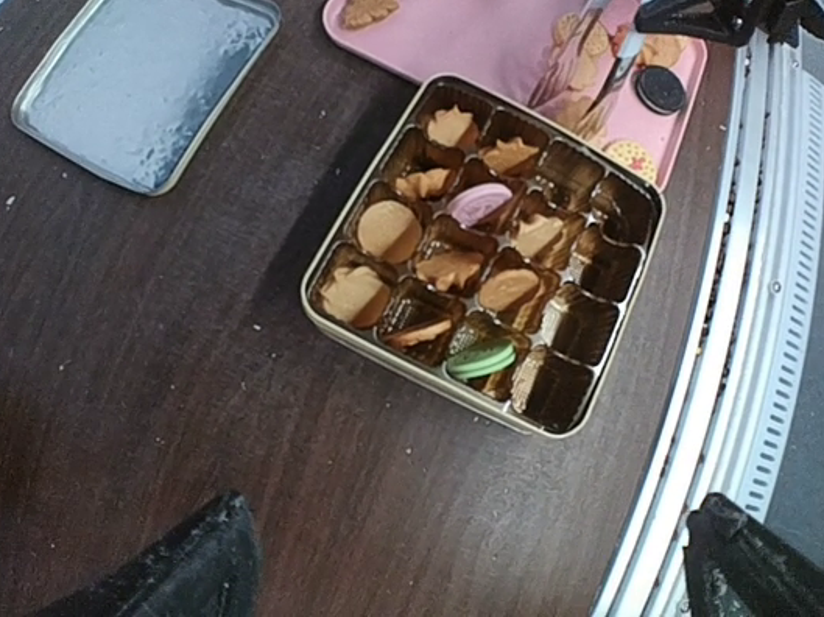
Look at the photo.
If the square silver metal lid were dragged vertically to the bottom of the photo, would the bottom-right quarter contain it? -> no
If this photo were flipped left-to-right, would the tan cookie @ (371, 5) appear to the left or right of the square silver metal lid? -> left
In the camera's view, which way, left or right, should the tan cookie be pushed to move it away from the gripper? -> left
